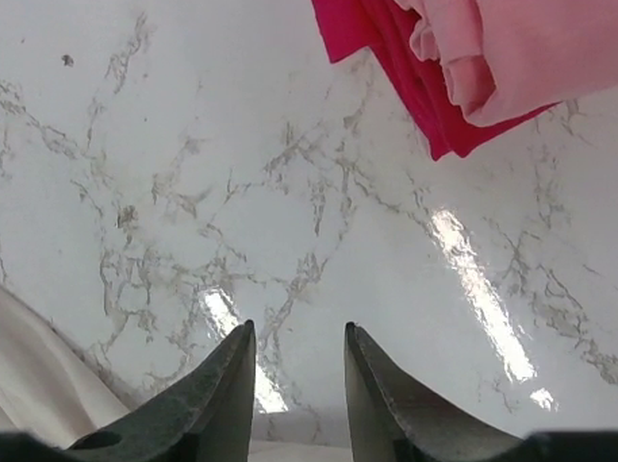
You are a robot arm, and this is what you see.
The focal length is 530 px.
Seen in this image, does the gripper lie right or left of the crimson shirt at (368, 22)?
Left.

Getting the crimson shirt at (368, 22) to the pink shirt at (578, 8) means moving it which way on screen, right or left?
Right.

does moving the crimson shirt at (368, 22) to the pink shirt at (578, 8) mean bringing it closer to the camera or farther from the camera?
Closer.

